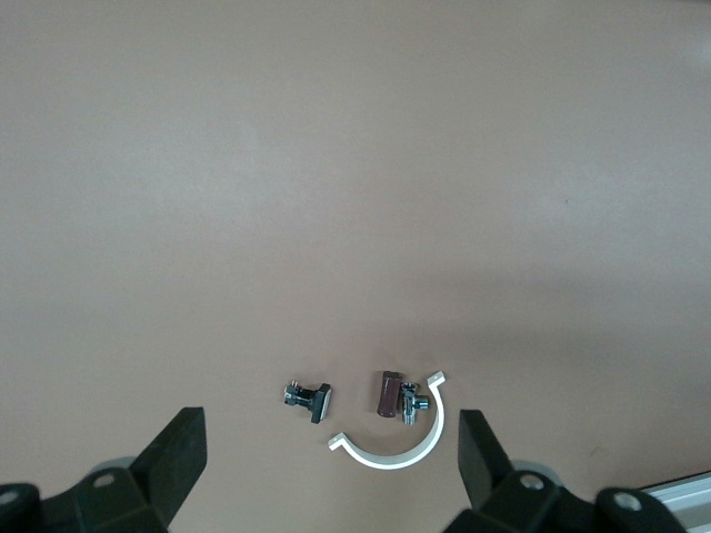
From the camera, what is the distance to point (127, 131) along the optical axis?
23.58 inches

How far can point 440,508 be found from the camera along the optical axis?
0.664 m

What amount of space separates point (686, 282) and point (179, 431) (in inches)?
28.75

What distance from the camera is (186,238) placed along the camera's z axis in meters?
0.616

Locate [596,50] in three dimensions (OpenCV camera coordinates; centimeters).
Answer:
(32.9, -30.6, 59.1)

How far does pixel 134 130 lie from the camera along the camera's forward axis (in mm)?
599

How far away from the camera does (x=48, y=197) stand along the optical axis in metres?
0.608

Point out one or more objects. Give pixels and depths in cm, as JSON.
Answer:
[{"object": "white curved clip", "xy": [403, 463], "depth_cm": 63.4}]

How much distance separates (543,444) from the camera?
65.4 cm

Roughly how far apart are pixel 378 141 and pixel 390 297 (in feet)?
0.726

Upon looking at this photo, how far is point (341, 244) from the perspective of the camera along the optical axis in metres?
0.618

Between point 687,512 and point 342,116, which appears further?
point 687,512

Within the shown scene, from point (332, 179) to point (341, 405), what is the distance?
334 mm

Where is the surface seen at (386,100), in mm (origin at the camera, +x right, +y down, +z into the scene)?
(38, -237, 597)

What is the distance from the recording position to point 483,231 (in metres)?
0.617

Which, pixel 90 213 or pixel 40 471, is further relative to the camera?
pixel 40 471

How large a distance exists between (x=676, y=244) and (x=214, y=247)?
2.192 feet
